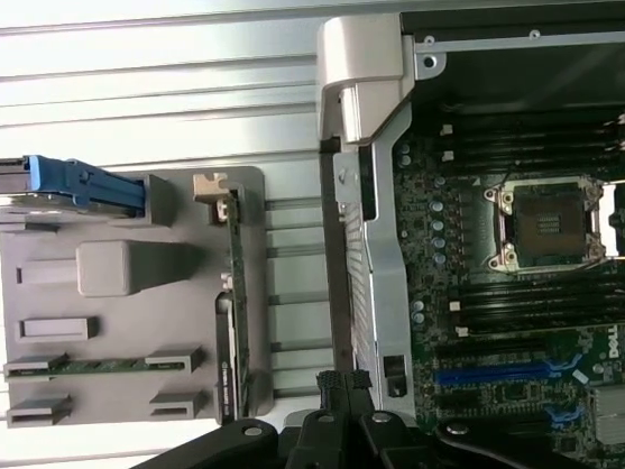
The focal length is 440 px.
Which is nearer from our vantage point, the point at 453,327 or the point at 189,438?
the point at 453,327

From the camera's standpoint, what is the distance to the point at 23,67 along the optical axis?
1.255 ft

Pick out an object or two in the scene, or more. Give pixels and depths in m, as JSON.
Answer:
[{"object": "small green memory stick", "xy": [94, 366], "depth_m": 0.350}, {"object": "gpu", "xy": [233, 303], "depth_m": 0.288}]

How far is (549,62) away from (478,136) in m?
0.119

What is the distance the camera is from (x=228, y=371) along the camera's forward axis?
0.289 m

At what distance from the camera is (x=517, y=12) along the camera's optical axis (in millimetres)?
203

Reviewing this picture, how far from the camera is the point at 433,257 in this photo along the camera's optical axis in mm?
349

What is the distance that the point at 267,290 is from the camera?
36.8 cm

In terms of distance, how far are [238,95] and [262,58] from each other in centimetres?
3.7

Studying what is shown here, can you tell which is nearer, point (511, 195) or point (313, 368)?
point (511, 195)

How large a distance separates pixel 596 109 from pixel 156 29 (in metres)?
0.367

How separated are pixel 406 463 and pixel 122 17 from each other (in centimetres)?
41.4

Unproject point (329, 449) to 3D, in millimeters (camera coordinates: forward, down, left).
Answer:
(90, 45, -4)

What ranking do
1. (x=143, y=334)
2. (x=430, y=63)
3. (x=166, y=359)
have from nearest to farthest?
(x=430, y=63)
(x=166, y=359)
(x=143, y=334)

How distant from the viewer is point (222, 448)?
93 millimetres

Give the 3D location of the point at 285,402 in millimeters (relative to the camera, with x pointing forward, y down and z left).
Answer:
(371, 143, 23)

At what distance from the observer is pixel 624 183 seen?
349 millimetres

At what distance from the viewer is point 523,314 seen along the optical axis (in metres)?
0.346
